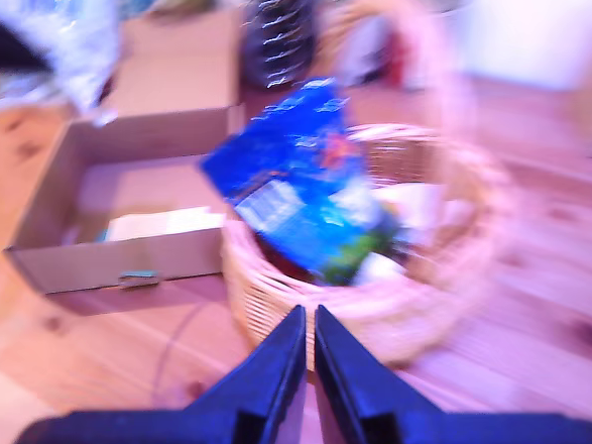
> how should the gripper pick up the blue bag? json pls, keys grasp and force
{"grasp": "pinch the upper edge of the bag", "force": "gentle"}
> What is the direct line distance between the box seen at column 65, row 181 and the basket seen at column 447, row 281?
42.5 centimetres
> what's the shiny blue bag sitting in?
The shiny blue bag is in the wicker basket.
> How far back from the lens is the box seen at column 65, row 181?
51.3 centimetres
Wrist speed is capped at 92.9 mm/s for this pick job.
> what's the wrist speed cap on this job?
The wrist speed cap is 92.9 mm/s.
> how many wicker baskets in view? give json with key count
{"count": 1}
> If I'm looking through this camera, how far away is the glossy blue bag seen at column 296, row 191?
32.8 centimetres
